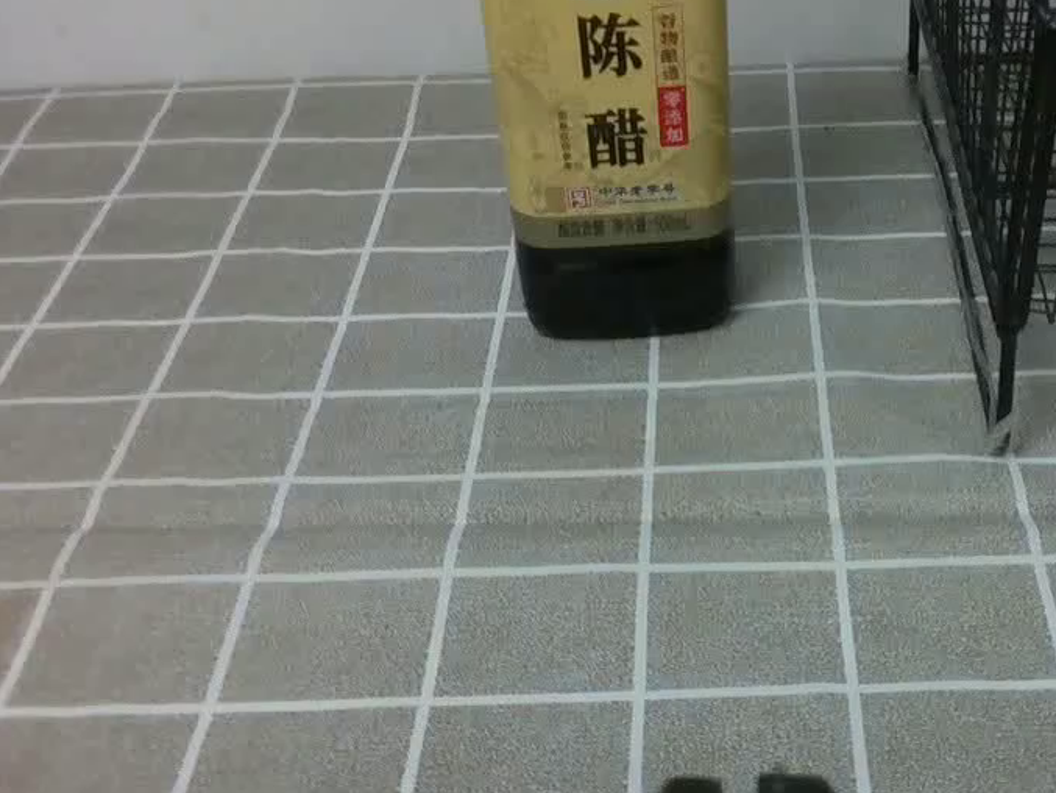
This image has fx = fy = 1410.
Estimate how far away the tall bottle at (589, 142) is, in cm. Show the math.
Actual size ≈ 6.0 cm
Edge pixels: (504, 145), (729, 138)
Size in pixels = √((729 − 504)² + (145 − 138)²) = 225 px
Depth = focal length × actual size ÷ size in pixels = 1410 × 6.0 ÷ 225 = 37.6 cm
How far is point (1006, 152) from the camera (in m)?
0.37
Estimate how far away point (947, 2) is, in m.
0.44
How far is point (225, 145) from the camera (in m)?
0.51
